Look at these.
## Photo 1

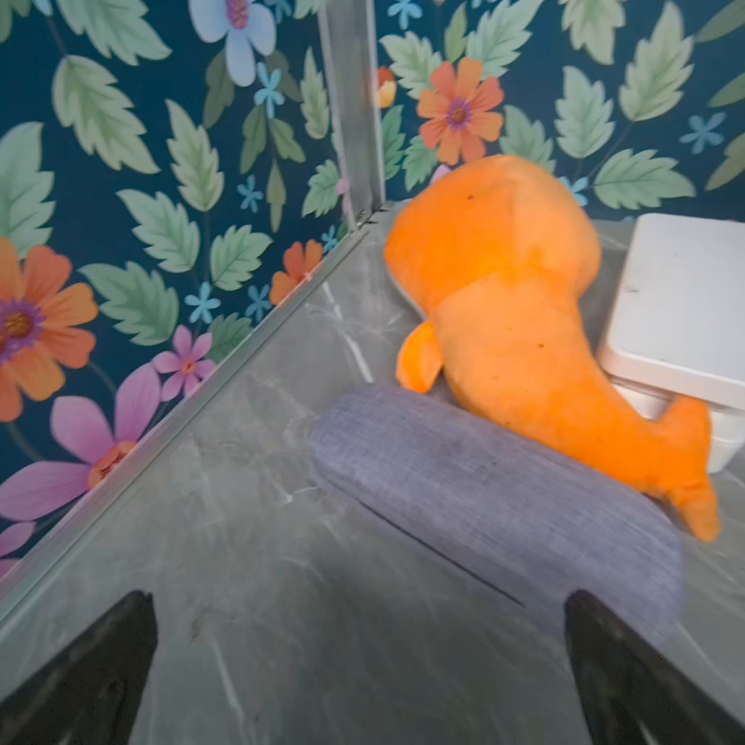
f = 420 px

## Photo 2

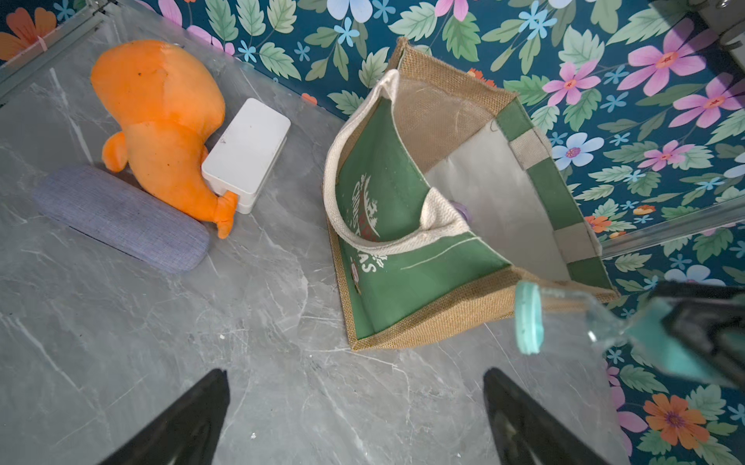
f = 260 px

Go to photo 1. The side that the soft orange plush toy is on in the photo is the right.
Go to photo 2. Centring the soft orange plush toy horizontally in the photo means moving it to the right.
